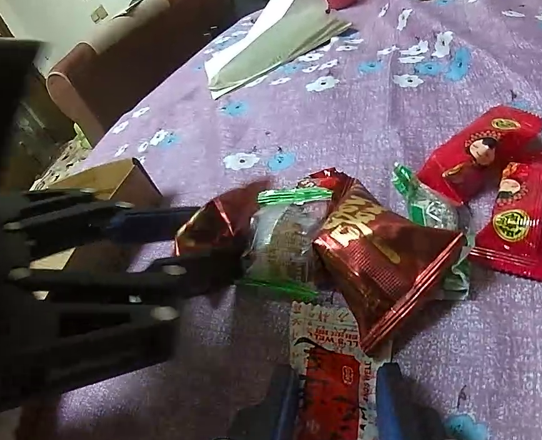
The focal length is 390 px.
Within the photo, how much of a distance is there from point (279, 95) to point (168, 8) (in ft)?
4.792

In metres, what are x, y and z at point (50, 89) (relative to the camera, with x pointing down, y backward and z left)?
(-0.523, -1.246, 0.857)

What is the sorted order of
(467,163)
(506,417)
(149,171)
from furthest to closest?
(149,171) > (467,163) > (506,417)

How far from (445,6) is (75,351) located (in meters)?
0.435

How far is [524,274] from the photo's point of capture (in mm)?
116

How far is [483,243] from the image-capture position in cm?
12.6

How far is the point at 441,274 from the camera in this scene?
118mm

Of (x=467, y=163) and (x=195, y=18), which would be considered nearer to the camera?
(x=467, y=163)

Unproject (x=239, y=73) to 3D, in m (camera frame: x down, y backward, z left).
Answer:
(-0.157, -0.392, 0.038)

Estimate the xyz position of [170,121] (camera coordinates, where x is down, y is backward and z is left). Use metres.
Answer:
(-0.111, -0.410, 0.113)

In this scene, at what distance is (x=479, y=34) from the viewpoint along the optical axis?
26.2 cm

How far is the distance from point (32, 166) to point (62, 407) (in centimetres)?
329.9

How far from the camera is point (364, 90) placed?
0.845 feet

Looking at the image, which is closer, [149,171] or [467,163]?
[467,163]

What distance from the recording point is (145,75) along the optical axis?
1416mm

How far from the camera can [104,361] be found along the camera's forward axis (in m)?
0.105

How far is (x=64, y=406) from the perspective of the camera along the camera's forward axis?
19.3 cm

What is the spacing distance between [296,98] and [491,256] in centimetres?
21.5

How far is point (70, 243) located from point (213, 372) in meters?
0.094

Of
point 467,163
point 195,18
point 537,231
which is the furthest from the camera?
point 195,18

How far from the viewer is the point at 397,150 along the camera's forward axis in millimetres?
198

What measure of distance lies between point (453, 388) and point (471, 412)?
0.42 inches

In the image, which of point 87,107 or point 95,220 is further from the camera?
point 87,107
